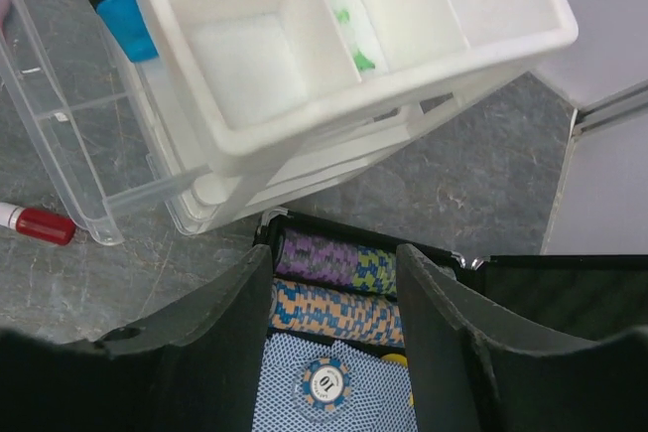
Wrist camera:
**Question:** To blur out the red bottle at (35,222) for privacy, which half of the image can stay sharp, left or right?
**Answer:** right

**Question:** Stitching this image onto the right end of a panorama, would the red bottle at (35,222) sit nearer the stitch line than the far edge?
**Answer:** yes

